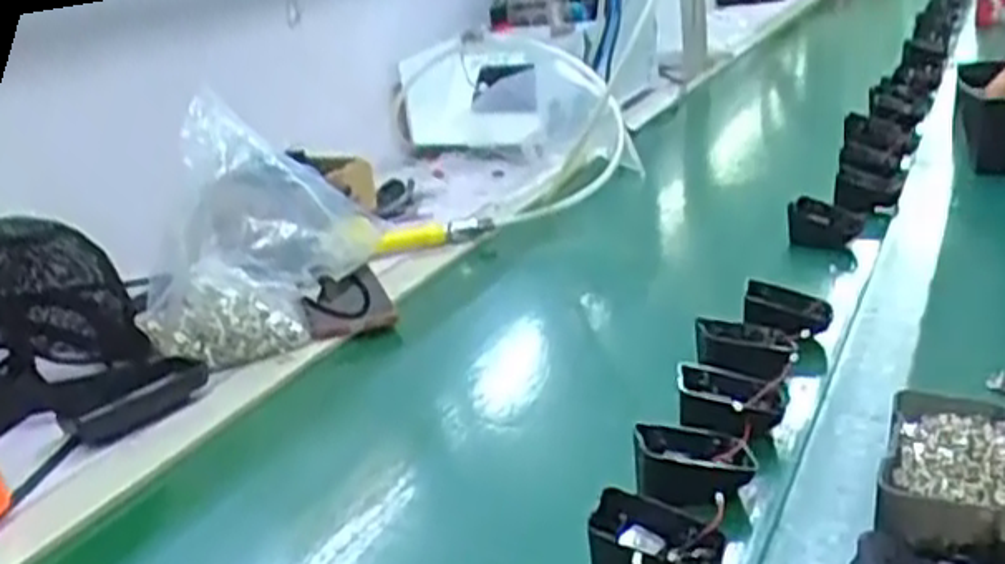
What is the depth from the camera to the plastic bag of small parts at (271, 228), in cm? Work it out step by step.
Edge pixels: (296, 160), (162, 353)
Physical size across the view ≈ 19.3 cm
Apparent size = √((296 − 162)² + (353 − 160)²) = 235 px
Focal length ≈ 1020 px
Distance from the camera = focal length × physical size / apparent size = 1020 × 19.3 / 235 = 83.8 cm
